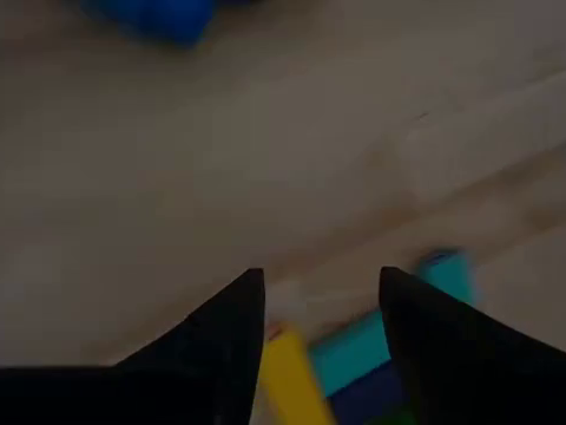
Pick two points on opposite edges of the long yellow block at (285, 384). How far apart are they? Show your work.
Actual size ≈ 2.6 cm
Endpoints: (265, 392), (313, 374)
Size in pixels = √((313 − 265)² + (392 − 374)²) = 51 px
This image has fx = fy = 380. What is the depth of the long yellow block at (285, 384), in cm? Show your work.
Distance = focal length × actual size ÷ size in pixels = 380 × 2.6 ÷ 51 = 19.4 cm
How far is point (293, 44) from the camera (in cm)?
19.0
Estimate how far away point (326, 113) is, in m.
0.199
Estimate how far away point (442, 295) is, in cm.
8.3
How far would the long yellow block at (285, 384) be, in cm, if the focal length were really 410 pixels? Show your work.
Distance = focal length × actual size ÷ size in pixels = 410 × 2.6 ÷ 51 = 20.9 cm
